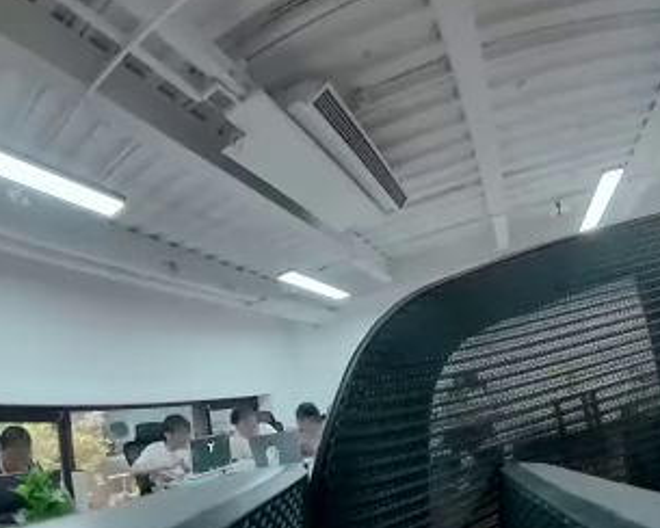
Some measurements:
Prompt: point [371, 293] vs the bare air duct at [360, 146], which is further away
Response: Point [371, 293].

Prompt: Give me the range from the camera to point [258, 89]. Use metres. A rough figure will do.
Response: 1.6m.

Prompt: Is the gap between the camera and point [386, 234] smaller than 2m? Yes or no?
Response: No.

